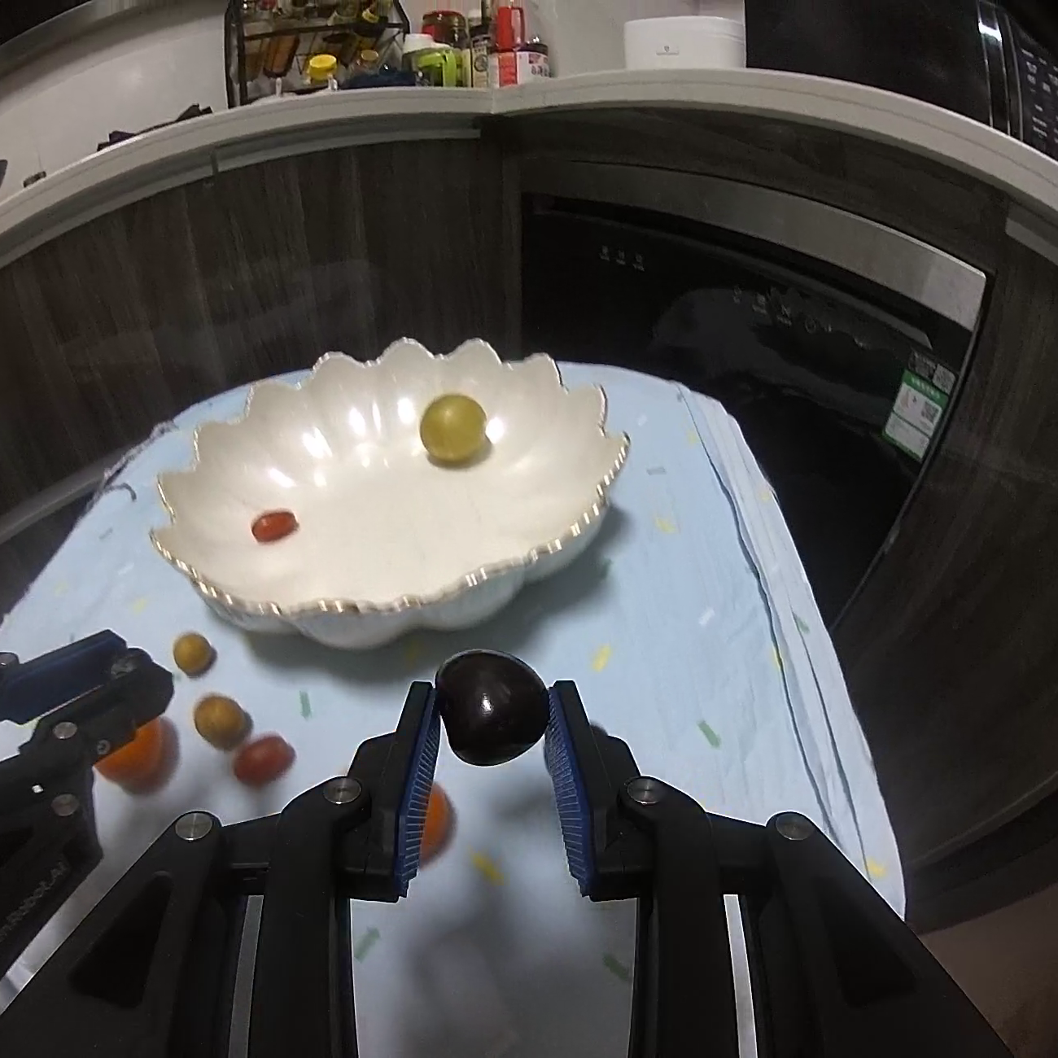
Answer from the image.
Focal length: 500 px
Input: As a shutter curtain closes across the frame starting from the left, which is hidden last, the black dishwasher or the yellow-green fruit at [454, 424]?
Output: The black dishwasher.
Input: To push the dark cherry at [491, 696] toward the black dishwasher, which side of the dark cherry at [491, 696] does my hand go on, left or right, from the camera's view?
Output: Left.
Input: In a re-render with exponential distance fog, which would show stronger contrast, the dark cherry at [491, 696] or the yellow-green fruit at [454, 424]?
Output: The dark cherry.
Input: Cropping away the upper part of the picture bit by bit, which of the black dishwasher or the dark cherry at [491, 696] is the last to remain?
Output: The dark cherry.
